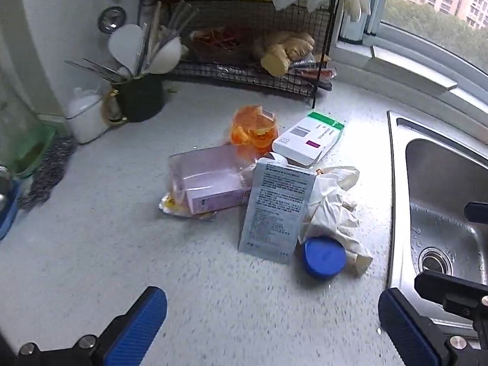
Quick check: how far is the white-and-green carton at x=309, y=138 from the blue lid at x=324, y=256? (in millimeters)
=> approximately 150 millimeters
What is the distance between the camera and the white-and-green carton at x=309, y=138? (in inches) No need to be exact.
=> approximately 12 inches
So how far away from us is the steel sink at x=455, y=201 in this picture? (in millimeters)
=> approximately 491 millimeters
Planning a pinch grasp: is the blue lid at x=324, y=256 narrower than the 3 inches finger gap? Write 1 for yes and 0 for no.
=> 1
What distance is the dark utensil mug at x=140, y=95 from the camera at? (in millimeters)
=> approximately 336 millimeters
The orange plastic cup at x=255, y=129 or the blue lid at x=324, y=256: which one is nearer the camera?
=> the blue lid
